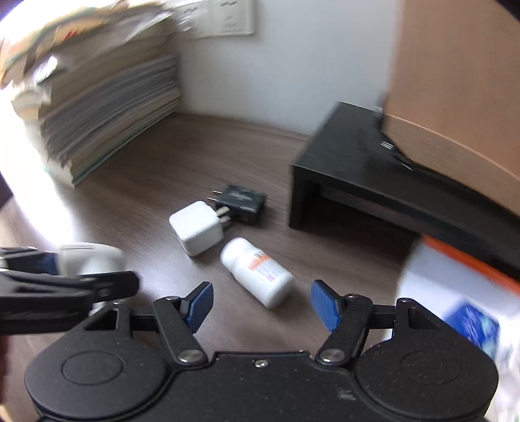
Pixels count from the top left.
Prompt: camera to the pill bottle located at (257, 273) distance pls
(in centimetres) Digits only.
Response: 18

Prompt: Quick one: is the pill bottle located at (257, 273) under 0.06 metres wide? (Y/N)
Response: Y.

